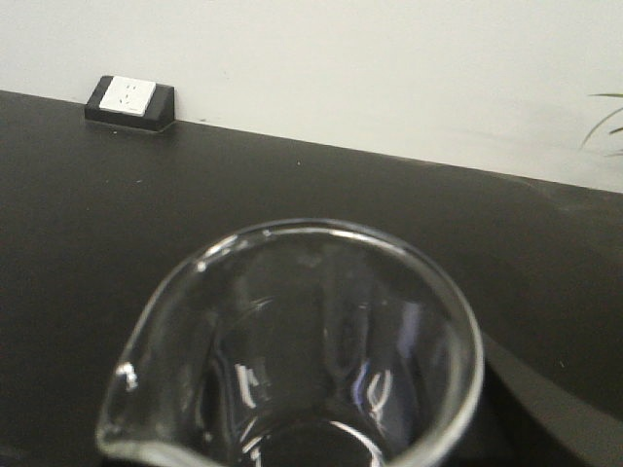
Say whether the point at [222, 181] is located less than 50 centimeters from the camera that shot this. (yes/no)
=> no
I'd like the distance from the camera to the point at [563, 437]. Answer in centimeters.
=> About 7.2 centimeters from the camera.
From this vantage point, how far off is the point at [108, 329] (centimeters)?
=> 45.1 centimeters from the camera.
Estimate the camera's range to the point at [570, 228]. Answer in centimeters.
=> Around 77.5 centimeters.
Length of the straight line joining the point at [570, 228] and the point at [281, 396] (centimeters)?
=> Straight line: 77.8 centimeters.
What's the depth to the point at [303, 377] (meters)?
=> The point at [303, 377] sits about 0.122 meters away.
